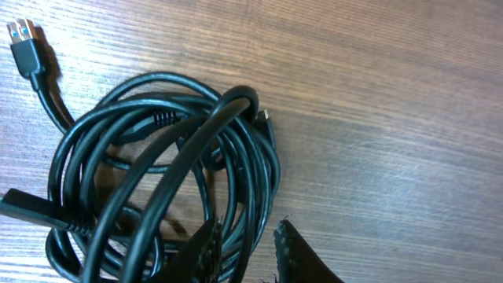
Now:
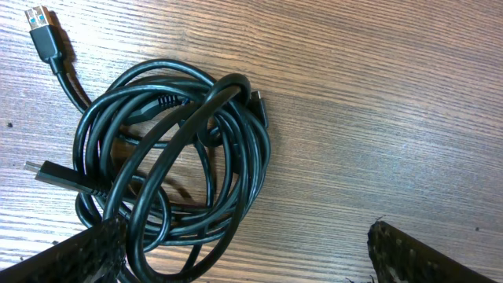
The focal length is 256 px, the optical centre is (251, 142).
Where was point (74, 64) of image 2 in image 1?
[58, 80]
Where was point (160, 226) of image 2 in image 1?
[151, 268]
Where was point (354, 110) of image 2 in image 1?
[362, 129]
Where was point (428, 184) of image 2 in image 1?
[446, 209]
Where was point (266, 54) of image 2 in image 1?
[269, 71]
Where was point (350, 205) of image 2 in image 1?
[365, 235]
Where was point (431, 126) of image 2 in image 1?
[441, 146]
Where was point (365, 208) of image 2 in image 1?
[383, 238]
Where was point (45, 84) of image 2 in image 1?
[25, 100]
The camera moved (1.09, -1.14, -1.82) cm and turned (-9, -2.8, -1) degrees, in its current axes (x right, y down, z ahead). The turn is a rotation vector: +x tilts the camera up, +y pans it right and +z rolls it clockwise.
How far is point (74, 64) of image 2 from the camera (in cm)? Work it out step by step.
In image 1: (58, 80)
Lens distortion: small
Corrected for the turn = (58, 80) rotated by (9, 2.8, 1) degrees = (69, 35)
Shift in y = 35 - 64 = -29 px
Pixels from centre = 35 - 142 = -107 px
Depth = (focal length * move down - pixels from centre * move ahead) / shift = (256 * (-1.14) - (-107) * (-1.82)) / (-29) = (-291.84 - 194.74) / (-29) = -486.58 / (-29) = 16.8 cm
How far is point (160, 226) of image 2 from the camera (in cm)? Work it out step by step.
In image 1: (151, 268)
Lens distortion: small
Corrected for the turn = (151, 268) rotated by (9, 2.8, 1) degrees = (169, 218)
Shift in x = 169 - 160 = 9 px, too small to triangulate
Estimated depth ~ 17.1 cm
